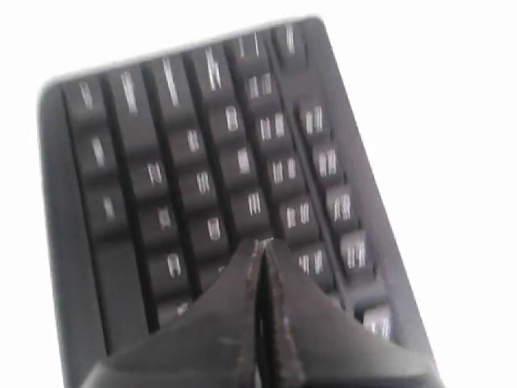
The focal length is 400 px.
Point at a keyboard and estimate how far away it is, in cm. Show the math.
Position in the image: (205, 147)
Edge pixels: (47, 225), (376, 186)
Size in the image = √((376 − 47)² + (225 − 186)²) = 331 px
True size ≈ 14.2 cm
Distance = focal length × true size / size in the image = 400 × 14.2 / 331 = 17.2 cm
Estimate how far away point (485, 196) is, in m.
0.19
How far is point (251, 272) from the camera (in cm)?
9.3
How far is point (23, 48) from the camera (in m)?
0.20
